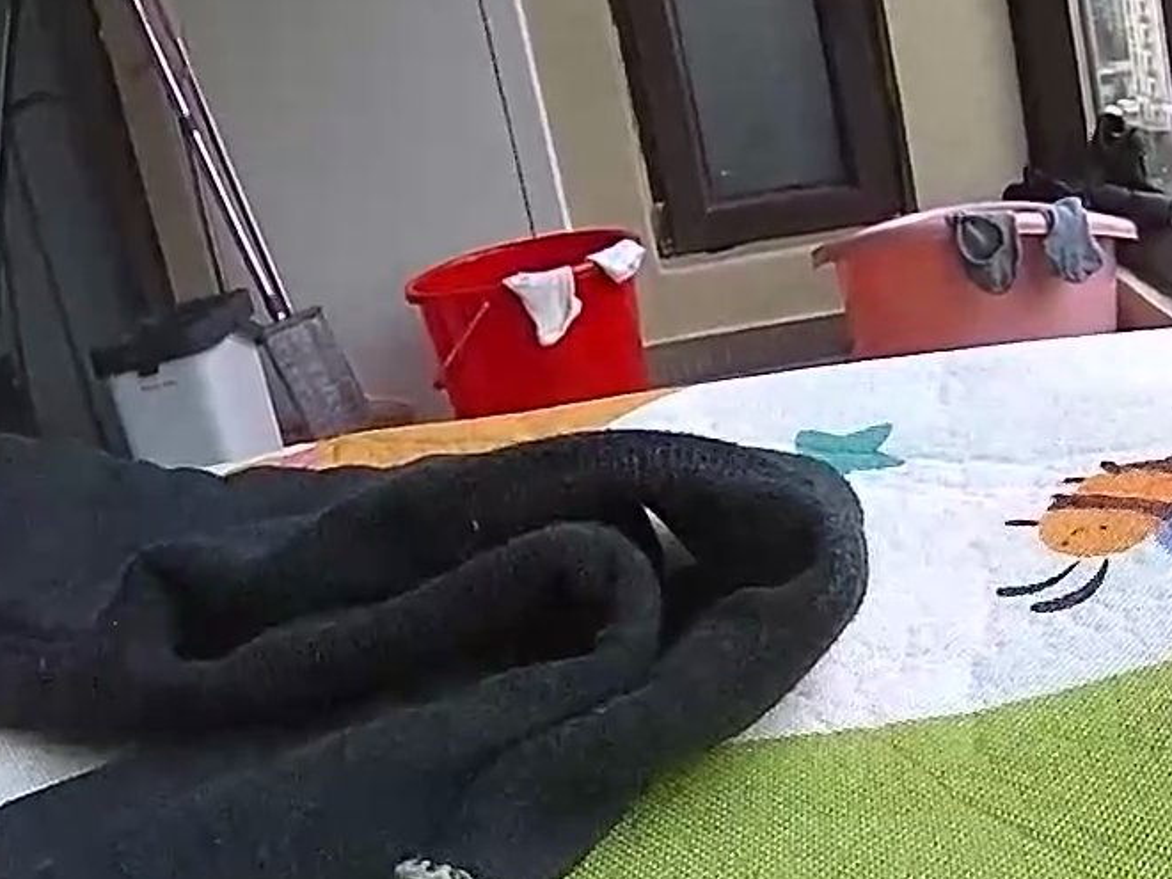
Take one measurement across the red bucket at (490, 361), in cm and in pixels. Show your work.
Physical size ≈ 29.4 cm
Edges: (431, 338), (636, 306)
Apparent size = √((636 - 431)² + (338 - 306)²) = 207 px
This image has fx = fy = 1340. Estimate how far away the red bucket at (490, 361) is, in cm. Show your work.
Distance = focal length × physical size / apparent size = 1340 × 29.4 / 207 = 190.3 cm
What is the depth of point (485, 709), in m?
0.247
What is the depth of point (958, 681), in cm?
27.3
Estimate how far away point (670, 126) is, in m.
2.101
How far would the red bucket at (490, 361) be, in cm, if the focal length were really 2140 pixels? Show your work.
Distance = focal length × physical size / apparent size = 2140 × 29.4 / 207 = 303.9 cm
